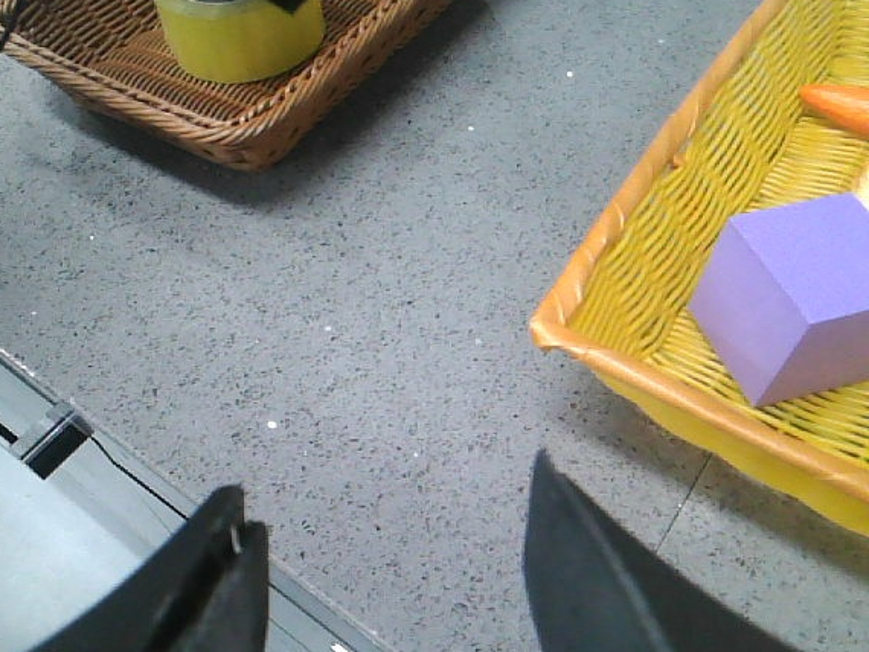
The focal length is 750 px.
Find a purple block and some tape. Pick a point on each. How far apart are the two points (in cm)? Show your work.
Purple block: at (779, 305), depth ~ 29.7 cm
Tape: at (244, 38), depth ~ 48.6 cm
Difference in the image plane ~ 30.1 cm
Depth difference = 48.6 - 29.7 = 18.9 cm
Total distance = sqrt(difference in the image plane**2 + depth difference**2) = sqrt(30.1**2 + 18.9**2) = 35.5 cm
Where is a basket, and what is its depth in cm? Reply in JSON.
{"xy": [741, 148], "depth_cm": 40.8}
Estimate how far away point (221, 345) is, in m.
0.402
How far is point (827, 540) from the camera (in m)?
0.313
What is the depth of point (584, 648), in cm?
9.2
